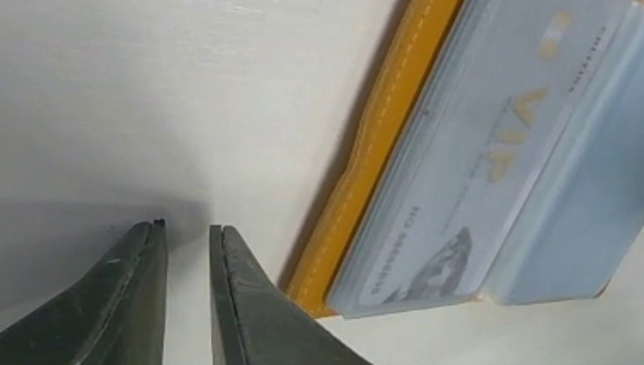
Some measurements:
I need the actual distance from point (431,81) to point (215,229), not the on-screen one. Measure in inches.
2.5 inches

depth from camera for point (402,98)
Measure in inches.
6.7 inches

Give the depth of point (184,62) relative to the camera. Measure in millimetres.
134 millimetres

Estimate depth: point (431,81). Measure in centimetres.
17.0 centimetres

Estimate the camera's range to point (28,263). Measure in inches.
5.3 inches

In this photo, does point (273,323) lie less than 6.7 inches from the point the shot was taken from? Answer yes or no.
yes

